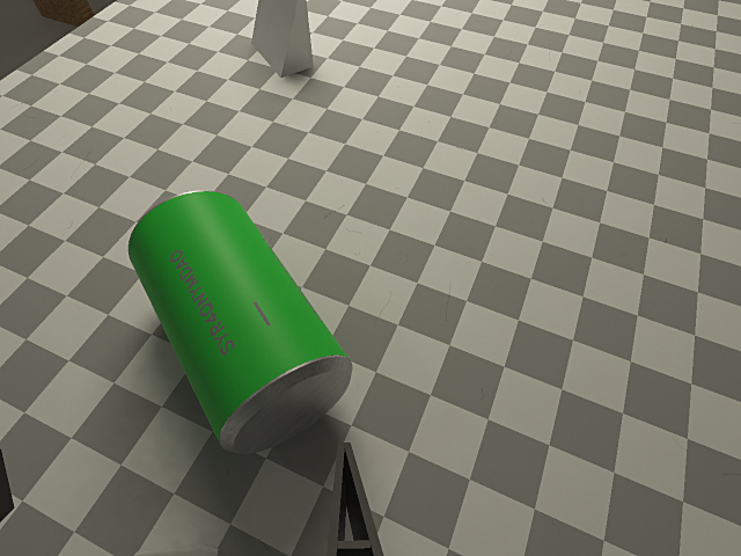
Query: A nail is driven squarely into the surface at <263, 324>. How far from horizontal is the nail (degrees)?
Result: 80
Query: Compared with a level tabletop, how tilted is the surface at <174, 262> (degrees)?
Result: 24
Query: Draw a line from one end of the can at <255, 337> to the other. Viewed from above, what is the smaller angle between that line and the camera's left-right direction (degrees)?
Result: 56
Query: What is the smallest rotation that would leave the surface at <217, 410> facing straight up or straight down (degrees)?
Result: 54
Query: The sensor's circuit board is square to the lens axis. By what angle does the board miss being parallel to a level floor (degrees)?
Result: 33
